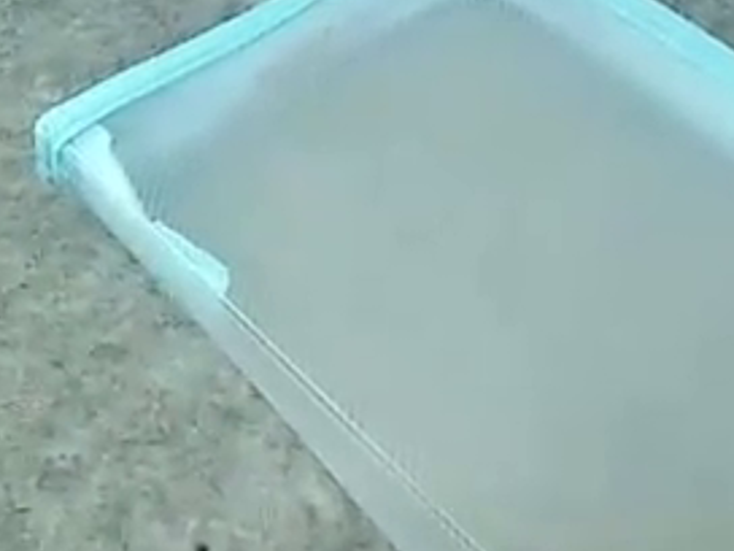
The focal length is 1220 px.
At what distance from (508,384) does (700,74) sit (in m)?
0.098

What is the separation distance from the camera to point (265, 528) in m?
0.229

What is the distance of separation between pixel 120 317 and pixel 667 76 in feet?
0.460

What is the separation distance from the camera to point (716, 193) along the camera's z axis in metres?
0.274

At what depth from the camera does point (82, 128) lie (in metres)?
0.288

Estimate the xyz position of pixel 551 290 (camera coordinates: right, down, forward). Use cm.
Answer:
(3.9, 0.3, 26.0)

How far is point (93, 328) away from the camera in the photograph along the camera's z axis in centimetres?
25.8

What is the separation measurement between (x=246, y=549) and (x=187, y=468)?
0.071 feet

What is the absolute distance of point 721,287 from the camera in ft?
0.849

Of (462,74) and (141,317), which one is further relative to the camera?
(462,74)

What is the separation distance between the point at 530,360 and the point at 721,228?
5.5 cm

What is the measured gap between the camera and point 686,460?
235 millimetres

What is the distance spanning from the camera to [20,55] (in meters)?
0.307

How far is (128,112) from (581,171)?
0.107m

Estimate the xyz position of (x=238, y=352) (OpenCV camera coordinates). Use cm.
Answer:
(-2.7, 1.6, 25.3)

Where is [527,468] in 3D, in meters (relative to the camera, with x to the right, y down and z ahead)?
(0.031, 0.038, 0.235)

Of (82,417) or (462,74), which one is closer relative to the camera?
(82,417)

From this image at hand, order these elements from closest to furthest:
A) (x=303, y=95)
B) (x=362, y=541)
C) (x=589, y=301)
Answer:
(x=362, y=541) < (x=589, y=301) < (x=303, y=95)

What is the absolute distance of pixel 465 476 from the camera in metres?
0.234

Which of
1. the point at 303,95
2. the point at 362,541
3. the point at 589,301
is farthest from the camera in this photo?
the point at 303,95

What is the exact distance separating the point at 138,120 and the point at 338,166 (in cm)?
5.0

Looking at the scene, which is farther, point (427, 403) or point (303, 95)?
point (303, 95)

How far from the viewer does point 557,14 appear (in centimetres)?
30.8
